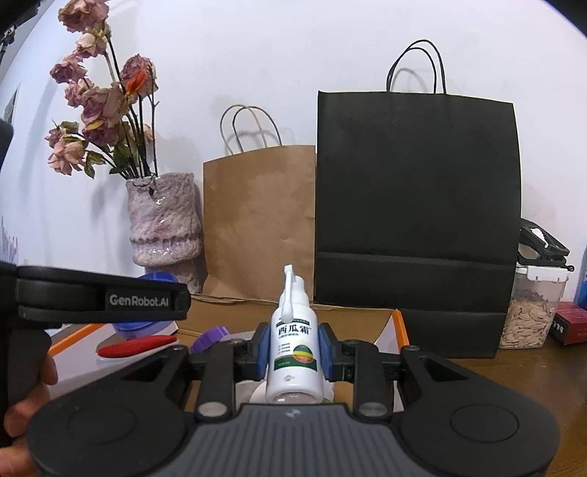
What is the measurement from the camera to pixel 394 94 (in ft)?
0.84

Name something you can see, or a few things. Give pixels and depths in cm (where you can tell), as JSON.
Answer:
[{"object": "purple cap", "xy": [209, 338]}, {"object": "white spray bottle", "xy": [294, 352], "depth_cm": 11.2}, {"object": "red box", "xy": [571, 323]}, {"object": "blue jar", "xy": [147, 327]}]

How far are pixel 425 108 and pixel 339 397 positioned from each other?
325mm

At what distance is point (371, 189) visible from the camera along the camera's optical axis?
0.944ft

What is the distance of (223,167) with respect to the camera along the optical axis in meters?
0.40

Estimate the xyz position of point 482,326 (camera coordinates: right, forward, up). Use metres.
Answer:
(0.230, 0.271, -0.075)

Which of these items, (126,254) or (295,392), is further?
(126,254)

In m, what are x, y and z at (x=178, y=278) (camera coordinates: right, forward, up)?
(-0.197, 0.433, -0.023)

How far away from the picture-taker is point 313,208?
35.7 centimetres

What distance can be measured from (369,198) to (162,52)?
0.56 metres

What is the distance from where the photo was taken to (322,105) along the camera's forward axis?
0.28 metres

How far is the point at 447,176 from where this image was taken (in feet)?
0.83

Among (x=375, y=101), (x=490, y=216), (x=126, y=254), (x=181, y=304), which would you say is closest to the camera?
(x=181, y=304)

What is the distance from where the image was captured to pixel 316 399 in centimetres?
9.6

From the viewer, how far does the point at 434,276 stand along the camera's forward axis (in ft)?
0.93

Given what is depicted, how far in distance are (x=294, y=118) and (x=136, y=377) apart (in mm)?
422

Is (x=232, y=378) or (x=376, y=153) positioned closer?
(x=232, y=378)

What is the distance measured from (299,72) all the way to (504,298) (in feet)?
1.45
